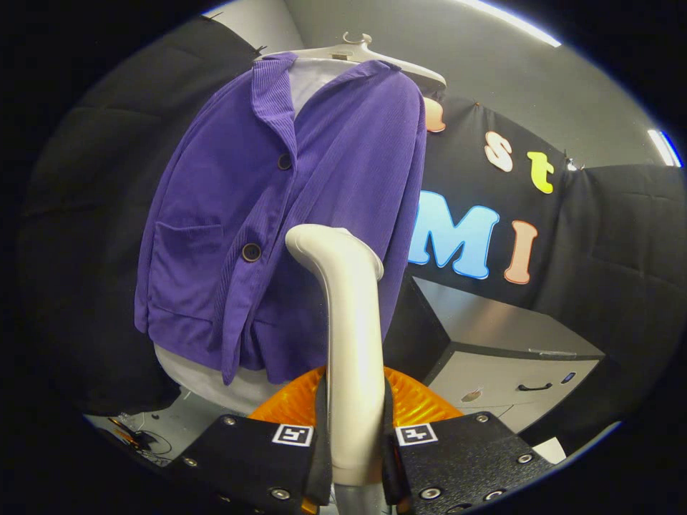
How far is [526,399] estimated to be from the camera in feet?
0.871

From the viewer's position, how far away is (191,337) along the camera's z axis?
254 millimetres

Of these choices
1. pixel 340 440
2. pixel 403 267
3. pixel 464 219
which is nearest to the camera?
pixel 340 440

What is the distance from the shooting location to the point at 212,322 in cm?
25.0

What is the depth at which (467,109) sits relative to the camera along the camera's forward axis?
0.738 metres

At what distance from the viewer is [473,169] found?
29.51 inches

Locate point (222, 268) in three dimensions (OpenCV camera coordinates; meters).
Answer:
(-0.137, 0.013, 0.241)

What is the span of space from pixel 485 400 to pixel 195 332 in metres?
0.470

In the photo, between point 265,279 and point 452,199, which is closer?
point 265,279

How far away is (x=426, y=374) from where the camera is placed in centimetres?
26.8

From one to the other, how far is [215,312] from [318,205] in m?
0.186

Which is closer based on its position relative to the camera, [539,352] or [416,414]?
[416,414]

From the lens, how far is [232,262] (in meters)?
0.241

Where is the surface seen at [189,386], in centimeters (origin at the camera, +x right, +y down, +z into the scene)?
(-26.8, 24.8, 27.6)

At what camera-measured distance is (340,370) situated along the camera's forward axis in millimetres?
102

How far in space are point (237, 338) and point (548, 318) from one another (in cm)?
74.6

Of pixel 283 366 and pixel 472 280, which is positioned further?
pixel 472 280

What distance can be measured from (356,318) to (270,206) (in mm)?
182

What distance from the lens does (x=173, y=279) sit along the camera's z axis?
25.9 centimetres

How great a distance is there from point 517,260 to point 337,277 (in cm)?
95.9

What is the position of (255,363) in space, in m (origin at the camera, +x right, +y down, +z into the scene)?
(-0.111, 0.147, 0.247)

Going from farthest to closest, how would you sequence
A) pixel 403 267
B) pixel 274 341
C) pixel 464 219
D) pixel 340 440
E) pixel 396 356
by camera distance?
pixel 464 219 > pixel 396 356 > pixel 403 267 > pixel 274 341 > pixel 340 440

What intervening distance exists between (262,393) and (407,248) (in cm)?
30.8
